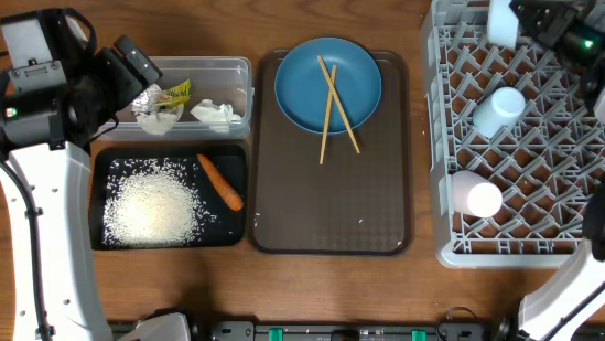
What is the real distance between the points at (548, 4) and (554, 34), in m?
0.06
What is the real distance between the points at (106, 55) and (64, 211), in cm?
24.8
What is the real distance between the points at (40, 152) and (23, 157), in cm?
1.4
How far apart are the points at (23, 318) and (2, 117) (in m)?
0.17
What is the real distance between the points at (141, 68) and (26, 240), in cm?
28.0
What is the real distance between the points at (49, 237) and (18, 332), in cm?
7.3
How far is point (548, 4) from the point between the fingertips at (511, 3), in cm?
5.9
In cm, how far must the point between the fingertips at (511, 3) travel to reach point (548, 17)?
6.4
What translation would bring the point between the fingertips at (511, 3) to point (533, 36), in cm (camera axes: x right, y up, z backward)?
2.1, -6.1, 3.4
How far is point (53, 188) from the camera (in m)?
0.42
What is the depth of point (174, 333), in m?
0.65
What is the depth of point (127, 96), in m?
0.62
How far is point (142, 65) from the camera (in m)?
0.62
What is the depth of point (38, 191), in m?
0.42
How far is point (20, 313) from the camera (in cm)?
38.9
